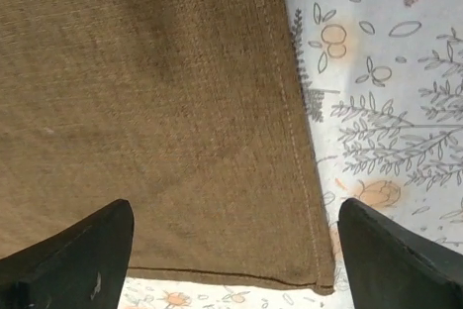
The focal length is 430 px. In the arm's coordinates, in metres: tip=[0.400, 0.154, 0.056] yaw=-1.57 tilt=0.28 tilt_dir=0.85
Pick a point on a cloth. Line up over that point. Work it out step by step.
Cloth: at (53, 58)
Spot straight below the gripper: (260, 123)
Gap right in the image ≈ -0.093 m
Gap up in the image ≈ 0.022 m
Image right, in the arm's axes = (cos(yaw), sin(yaw)) = (cos(-1.57), sin(-1.57)) = (0.001, -1.000)
Image up, in the arm's axes = (-sin(yaw), cos(yaw)) = (1.000, 0.001)
Move = gap right × image right + gap up × image up = -0.093 × (0.001, -1.000) + 0.022 × (1.000, 0.001) = (0.022, 0.093) m
New position = tip + move = (0.400, 0.154) + (0.022, 0.093) = (0.422, 0.247) m
Length of the move = √(0.022² + 0.093²) = 0.096 m
Lined up to begin with (within 0.02 m)? 0.096 ≥ 0.02, so no
